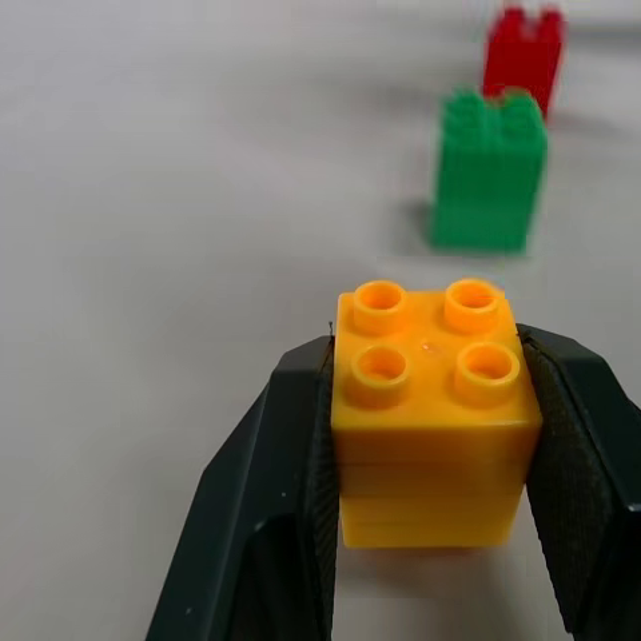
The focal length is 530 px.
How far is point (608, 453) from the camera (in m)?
0.061
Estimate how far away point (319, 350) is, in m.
0.088
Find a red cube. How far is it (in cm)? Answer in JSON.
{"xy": [524, 59], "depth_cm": 21.0}
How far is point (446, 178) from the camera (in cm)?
15.8
